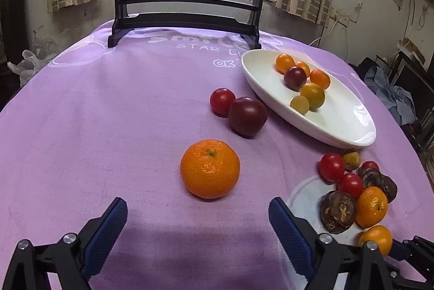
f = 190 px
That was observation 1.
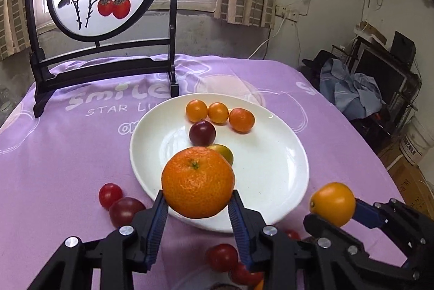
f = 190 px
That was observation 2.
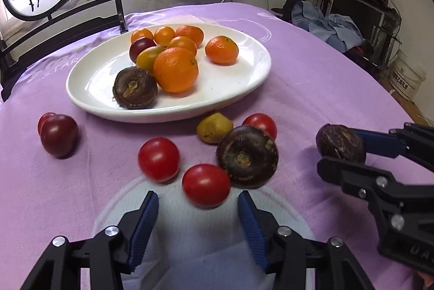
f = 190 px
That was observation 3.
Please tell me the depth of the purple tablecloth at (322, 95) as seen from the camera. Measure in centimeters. 19.3 centimetres.
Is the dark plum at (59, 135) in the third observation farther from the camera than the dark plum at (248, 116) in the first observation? Nope.
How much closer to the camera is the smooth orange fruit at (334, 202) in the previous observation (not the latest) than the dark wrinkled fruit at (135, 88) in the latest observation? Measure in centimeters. 5.2 centimetres.
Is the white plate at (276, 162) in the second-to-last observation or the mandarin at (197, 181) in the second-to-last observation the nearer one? The mandarin.
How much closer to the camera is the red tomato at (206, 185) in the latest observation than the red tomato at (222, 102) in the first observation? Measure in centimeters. 9.2 centimetres.
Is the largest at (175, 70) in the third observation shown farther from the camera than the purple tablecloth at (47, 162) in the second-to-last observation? Nope.
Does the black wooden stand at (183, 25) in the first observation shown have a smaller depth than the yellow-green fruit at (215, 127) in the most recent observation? Nope.
